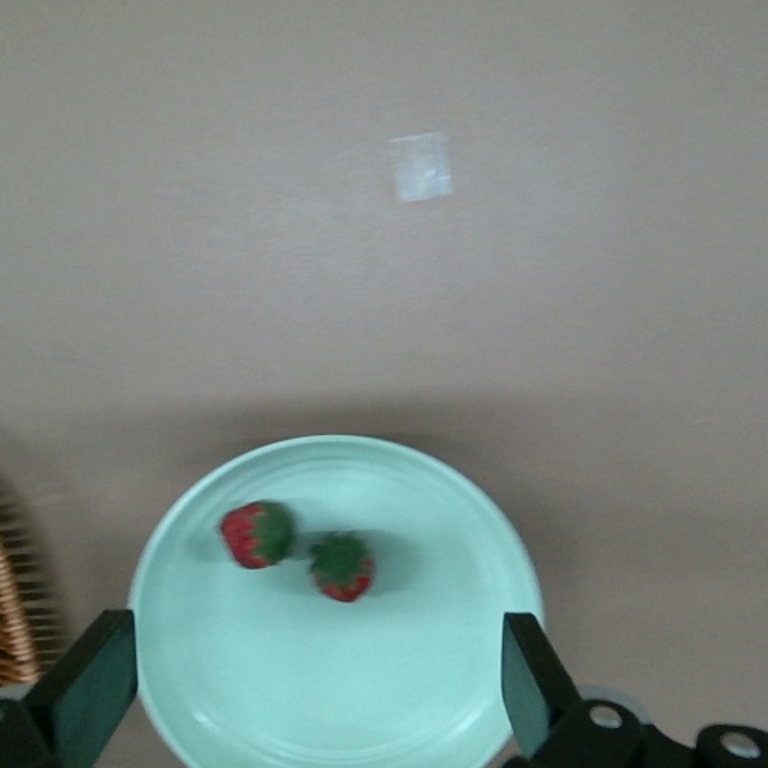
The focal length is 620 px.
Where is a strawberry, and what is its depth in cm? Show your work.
Pixel: (256, 532)
Endpoints: (225, 544), (293, 524)
Span in pixels = √((293 - 225)² + (544 - 524)²) = 71 px
Real span ≈ 3.2 cm
Depth = focal length × real span / span in pixels = 620 × 3.2 / 71 = 27.9 cm
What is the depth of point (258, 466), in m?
0.293
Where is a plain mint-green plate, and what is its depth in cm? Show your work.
Pixel: (264, 672)
Endpoints: (130, 601), (540, 601)
Span in pixels = 540 - 130 = 410 px
Real span ≈ 19.3 cm
Depth = focal length × real span / span in pixels = 620 × 19.3 / 410 = 29.2 cm
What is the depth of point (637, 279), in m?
0.299
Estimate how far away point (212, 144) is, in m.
0.294
